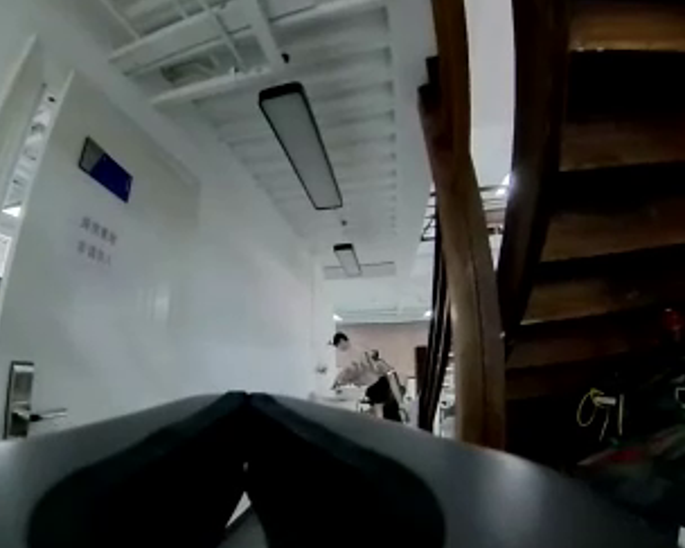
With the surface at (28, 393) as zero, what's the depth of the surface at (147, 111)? ~63 cm
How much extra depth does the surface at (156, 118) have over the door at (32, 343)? ~68 cm
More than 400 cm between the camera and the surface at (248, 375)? no
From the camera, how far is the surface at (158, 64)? ~106 cm
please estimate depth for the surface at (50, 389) ~68 cm
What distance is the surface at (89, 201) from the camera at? ~83 cm
